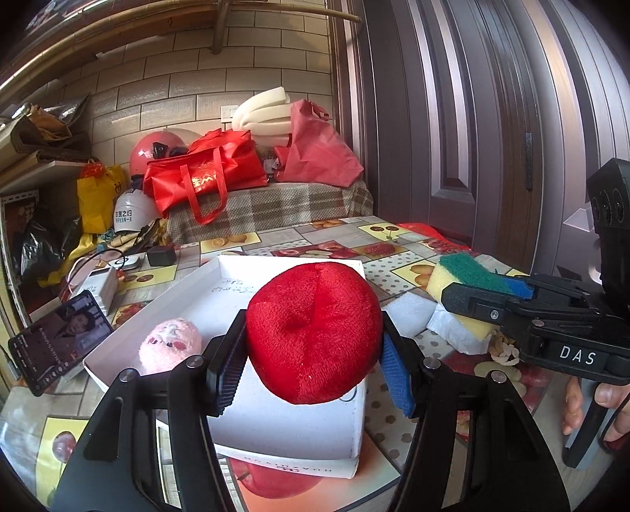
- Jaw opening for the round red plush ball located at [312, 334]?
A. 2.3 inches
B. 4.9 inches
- A.
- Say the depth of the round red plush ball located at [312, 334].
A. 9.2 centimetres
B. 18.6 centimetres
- A.
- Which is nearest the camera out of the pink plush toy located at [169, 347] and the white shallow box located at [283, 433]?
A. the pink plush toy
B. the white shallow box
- B.
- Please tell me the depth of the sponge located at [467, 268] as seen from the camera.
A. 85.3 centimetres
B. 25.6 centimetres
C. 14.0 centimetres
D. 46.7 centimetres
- C.
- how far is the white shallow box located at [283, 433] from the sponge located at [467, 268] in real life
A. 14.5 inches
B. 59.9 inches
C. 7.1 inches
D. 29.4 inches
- C.
